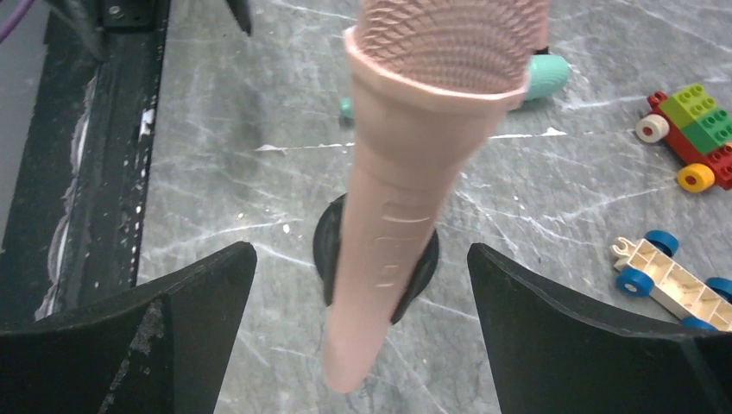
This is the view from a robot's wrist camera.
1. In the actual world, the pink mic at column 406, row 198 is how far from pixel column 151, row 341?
0.074 metres.
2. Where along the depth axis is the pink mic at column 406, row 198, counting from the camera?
0.113 metres.
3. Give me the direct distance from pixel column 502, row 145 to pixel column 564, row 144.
0.068 metres.
